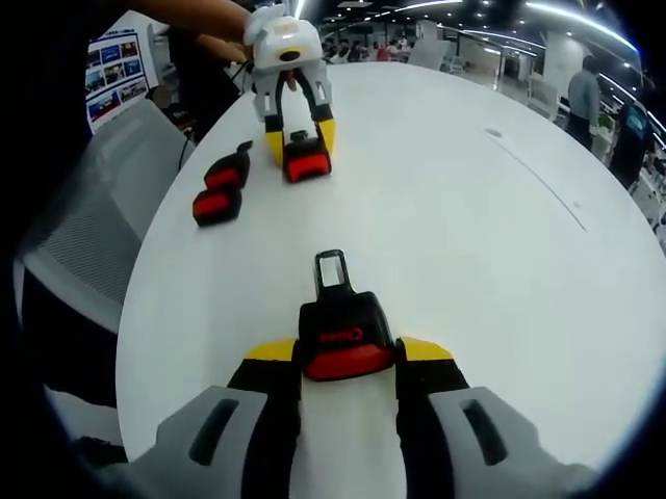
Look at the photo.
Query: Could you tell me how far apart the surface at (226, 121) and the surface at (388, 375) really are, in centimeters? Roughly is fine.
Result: 70
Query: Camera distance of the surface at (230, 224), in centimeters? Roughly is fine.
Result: 21
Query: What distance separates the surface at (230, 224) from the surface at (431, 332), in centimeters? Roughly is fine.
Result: 20
